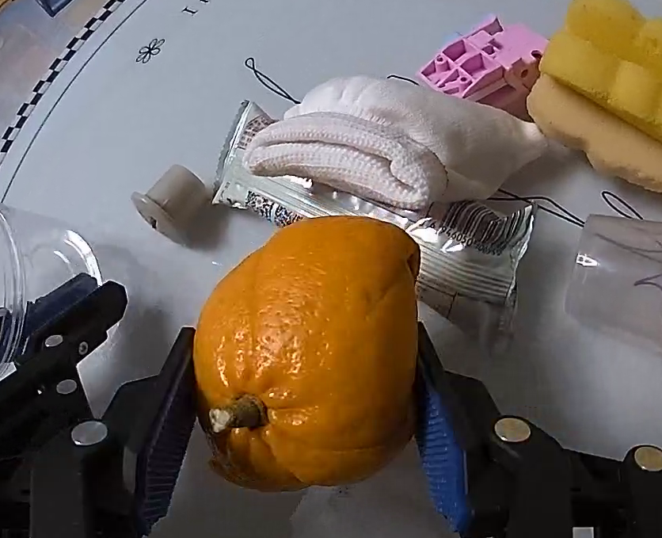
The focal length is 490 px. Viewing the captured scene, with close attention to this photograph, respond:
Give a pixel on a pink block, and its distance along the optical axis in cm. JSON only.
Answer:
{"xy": [484, 64], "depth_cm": 15.4}

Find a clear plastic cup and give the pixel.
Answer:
(658, 294)

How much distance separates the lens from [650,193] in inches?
5.77

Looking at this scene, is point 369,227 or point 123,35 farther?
point 123,35

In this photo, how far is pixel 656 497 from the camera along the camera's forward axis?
0.06 metres

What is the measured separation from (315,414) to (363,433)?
1.0cm

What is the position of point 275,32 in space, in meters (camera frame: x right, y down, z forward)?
(-0.031, -0.132, 0.249)

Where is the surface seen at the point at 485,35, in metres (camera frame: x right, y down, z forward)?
(0.058, -0.084, 0.157)

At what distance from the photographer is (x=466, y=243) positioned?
0.448ft

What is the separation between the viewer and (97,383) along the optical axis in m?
0.20

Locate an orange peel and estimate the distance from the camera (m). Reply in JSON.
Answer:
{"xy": [310, 349], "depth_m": 0.094}

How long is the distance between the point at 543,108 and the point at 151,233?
0.18 metres

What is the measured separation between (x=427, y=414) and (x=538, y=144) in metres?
0.10

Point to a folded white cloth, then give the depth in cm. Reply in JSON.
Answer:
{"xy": [381, 143], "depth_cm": 12.1}

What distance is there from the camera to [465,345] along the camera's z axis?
0.15m

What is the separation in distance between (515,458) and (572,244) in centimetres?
10.2

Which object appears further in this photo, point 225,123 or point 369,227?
point 225,123

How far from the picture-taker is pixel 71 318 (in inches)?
6.45

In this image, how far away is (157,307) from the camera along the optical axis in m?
0.20

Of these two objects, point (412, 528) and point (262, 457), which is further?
point (412, 528)

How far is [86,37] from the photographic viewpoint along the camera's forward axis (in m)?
0.34
